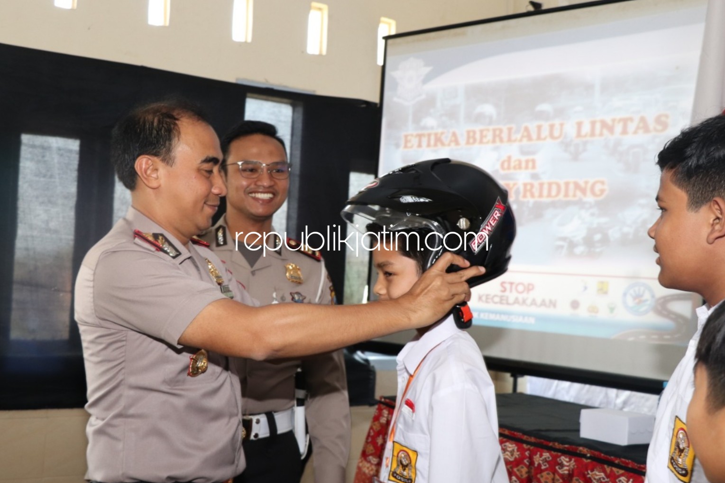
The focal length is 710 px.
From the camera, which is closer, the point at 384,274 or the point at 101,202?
the point at 384,274

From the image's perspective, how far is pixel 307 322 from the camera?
1647mm

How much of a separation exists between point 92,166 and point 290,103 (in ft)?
3.58

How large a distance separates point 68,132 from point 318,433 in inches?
72.0

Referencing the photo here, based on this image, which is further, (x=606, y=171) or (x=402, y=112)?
(x=402, y=112)

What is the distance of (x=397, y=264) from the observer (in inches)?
65.9

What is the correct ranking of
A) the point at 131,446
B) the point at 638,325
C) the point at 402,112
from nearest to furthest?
1. the point at 131,446
2. the point at 638,325
3. the point at 402,112

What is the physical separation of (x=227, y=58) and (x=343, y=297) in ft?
4.76

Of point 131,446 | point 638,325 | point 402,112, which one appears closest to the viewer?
point 131,446

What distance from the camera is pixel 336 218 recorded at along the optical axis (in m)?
3.94

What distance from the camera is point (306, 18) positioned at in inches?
162

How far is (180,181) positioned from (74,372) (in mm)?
1837

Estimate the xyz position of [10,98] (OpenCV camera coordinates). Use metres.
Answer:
(-1.54, -0.63, 3.12)

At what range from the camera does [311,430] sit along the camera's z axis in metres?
2.57

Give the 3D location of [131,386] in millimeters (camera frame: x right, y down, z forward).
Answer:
(-555, 348, 1709)

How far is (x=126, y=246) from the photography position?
5.70 ft

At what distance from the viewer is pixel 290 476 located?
2.48 metres

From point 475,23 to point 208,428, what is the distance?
2.54m

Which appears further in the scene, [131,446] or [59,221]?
[59,221]

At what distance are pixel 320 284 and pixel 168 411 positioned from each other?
1.16 metres

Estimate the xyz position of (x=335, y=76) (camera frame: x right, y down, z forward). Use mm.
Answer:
(-160, -978, 4225)

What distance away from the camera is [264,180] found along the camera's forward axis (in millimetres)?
2700

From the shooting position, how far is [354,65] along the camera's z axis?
4.28 metres
